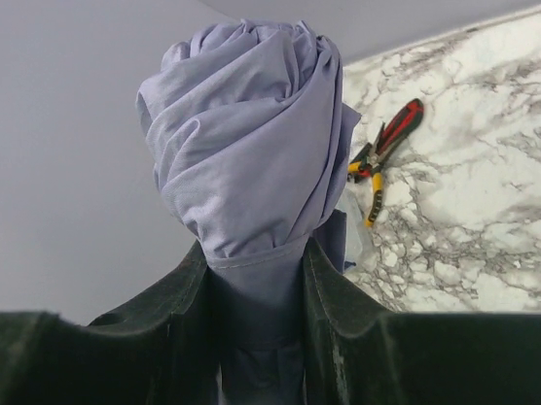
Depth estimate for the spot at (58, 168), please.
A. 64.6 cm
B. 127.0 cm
A
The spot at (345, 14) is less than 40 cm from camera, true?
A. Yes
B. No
B
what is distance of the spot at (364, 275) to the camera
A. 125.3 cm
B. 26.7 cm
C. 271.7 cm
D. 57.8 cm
D
